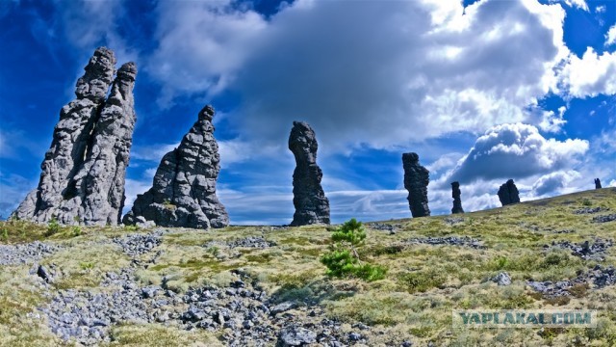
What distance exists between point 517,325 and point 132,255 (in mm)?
36145

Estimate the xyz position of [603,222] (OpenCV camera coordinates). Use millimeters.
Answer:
(47449, 7792, 63125)

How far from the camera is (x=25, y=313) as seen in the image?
17516 millimetres

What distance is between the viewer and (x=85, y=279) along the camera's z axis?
1062 inches

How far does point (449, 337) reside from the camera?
1598cm

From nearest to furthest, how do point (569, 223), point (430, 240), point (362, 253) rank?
point (362, 253) < point (430, 240) < point (569, 223)

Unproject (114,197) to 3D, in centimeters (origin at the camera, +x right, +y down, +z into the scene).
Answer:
(-3882, 472, 7881)

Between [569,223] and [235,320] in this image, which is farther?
[569,223]

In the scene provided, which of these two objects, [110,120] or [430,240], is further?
[110,120]

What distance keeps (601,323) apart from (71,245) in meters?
48.1

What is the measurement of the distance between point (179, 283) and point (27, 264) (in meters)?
11.2

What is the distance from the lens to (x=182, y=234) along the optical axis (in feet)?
197

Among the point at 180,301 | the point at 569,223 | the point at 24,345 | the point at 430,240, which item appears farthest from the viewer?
the point at 569,223

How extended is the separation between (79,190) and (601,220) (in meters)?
92.0

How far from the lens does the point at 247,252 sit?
45.5 metres

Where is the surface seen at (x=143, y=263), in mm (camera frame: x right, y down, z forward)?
(-15603, 8557, 37438)

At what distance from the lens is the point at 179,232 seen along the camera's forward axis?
62625 mm

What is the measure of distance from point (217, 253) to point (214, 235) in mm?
18377

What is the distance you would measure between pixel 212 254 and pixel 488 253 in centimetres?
2900

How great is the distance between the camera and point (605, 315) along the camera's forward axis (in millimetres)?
15531

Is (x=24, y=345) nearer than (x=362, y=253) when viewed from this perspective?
Yes

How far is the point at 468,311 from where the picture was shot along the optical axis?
19.1 m

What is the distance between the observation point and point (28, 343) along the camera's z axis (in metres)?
14.6
